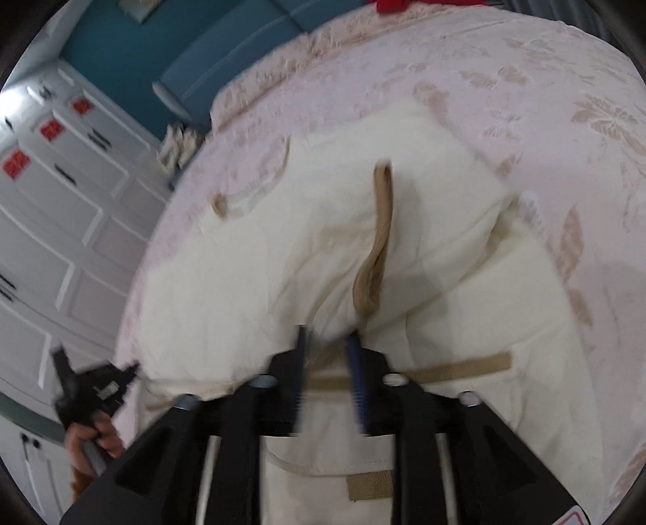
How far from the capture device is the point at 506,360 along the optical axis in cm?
9.0

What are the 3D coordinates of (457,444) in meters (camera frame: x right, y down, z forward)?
(0.040, 0.051, 0.053)

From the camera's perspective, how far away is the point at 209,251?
1.066 feet

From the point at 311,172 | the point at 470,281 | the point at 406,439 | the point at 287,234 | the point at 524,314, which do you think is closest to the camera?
the point at 406,439

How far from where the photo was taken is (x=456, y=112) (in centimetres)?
21.7

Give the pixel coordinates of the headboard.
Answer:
(242, 53)

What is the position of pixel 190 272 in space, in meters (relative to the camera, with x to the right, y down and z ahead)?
(-0.193, 0.001, 0.327)

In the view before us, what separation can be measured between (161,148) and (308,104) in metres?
1.581

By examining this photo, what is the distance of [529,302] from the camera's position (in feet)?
0.311

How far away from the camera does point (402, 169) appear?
0.175 meters

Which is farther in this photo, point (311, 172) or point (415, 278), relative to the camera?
point (311, 172)

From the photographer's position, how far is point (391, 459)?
9.4cm

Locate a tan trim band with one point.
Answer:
[380,242]

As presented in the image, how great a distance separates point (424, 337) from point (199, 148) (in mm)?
1774

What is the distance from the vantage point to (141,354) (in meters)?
0.308

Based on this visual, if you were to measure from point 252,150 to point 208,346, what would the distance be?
469 millimetres

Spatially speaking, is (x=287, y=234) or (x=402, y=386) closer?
(x=402, y=386)

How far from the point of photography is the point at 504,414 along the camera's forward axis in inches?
3.03

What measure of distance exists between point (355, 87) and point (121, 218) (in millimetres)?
1499
